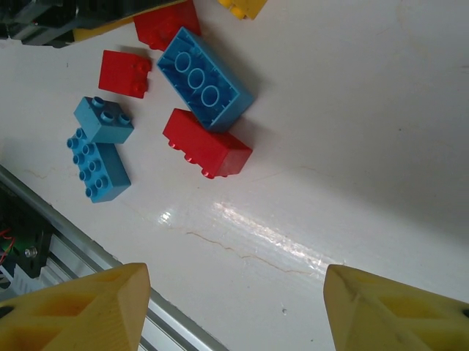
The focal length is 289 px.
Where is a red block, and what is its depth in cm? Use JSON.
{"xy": [207, 142], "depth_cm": 16.8}
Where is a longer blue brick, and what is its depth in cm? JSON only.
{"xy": [97, 161], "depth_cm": 23.6}
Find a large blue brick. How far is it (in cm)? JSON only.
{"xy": [205, 77], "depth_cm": 17.7}
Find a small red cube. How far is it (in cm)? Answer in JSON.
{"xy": [124, 73], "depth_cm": 22.2}
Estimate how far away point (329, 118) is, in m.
0.164
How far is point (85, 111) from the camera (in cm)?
22.2
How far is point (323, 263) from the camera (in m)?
0.170
